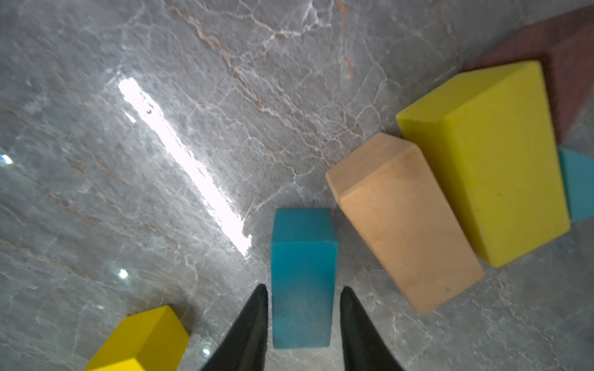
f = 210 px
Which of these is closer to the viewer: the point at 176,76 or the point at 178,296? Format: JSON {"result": "point at 176,76"}
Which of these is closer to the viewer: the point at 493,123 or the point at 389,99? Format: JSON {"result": "point at 493,123"}
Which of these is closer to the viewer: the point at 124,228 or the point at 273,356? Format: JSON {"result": "point at 124,228"}
